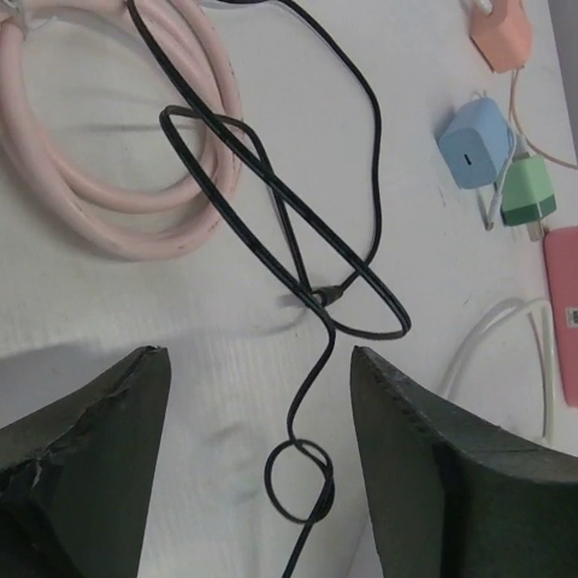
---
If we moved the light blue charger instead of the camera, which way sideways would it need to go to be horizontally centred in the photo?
left
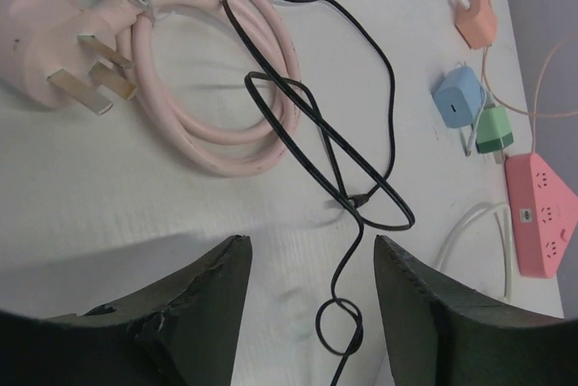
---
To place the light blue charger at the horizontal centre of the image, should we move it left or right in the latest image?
left
